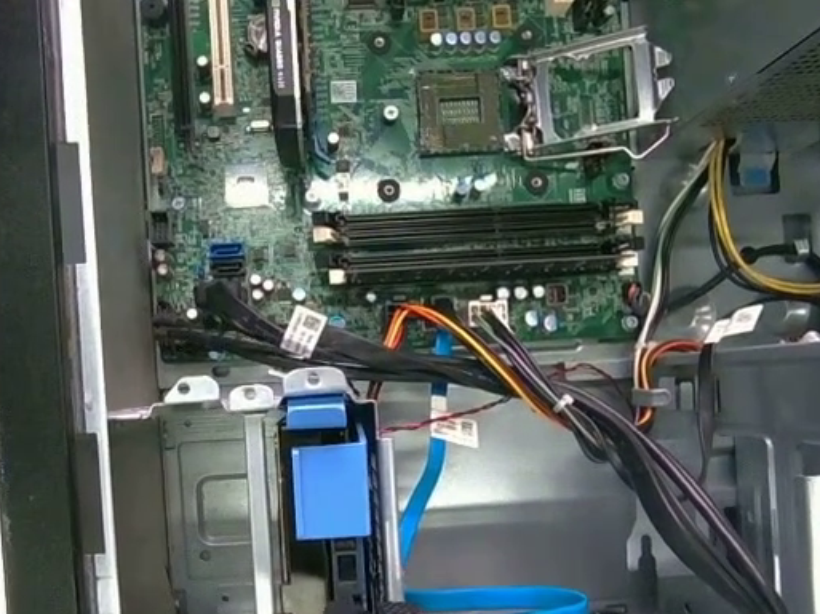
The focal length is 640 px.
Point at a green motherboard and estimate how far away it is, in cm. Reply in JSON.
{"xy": [350, 216], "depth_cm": 31.3}
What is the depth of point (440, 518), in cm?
33.8
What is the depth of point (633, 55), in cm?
30.4
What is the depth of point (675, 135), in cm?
30.1
